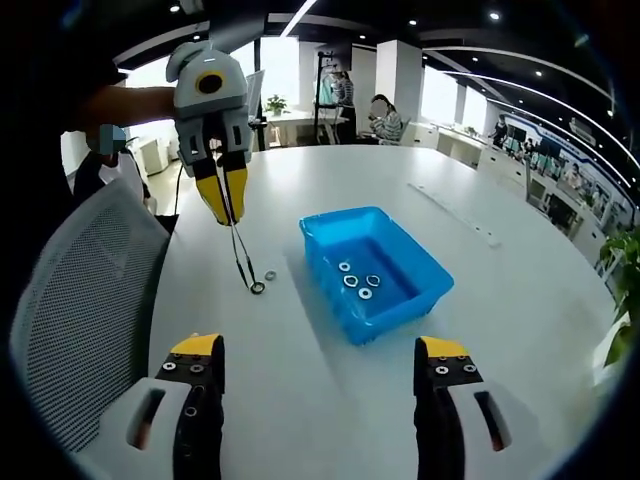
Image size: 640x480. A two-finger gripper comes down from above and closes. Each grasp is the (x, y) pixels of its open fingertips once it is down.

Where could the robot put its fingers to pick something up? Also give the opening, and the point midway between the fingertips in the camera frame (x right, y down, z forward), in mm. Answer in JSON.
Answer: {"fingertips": [[389, 306], [415, 338]], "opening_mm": 44, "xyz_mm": [78, 77, 187]}

